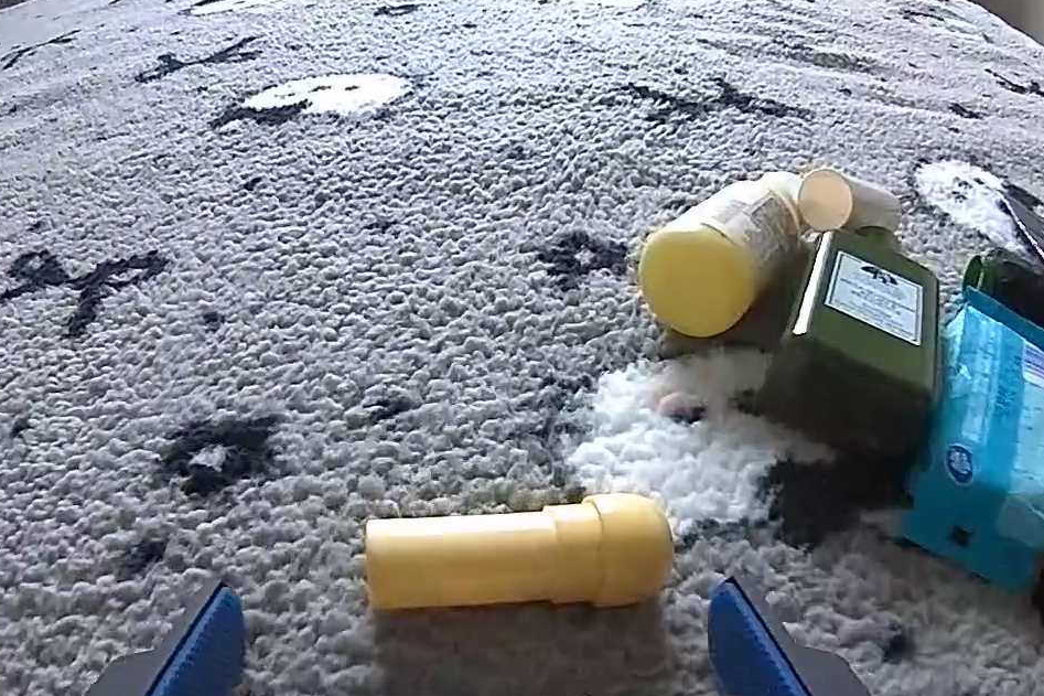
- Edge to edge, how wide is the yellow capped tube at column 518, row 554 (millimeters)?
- My estimate is 17 mm.
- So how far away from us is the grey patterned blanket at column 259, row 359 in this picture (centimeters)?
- I'd estimate 17.0 cm.
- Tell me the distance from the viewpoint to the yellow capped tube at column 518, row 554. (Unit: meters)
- It's about 0.116 m away.
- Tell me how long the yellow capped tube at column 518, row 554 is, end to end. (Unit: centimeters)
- It measures roughly 5.5 cm.
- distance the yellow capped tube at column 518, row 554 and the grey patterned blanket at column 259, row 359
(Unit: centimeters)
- Close to 9.2 cm.
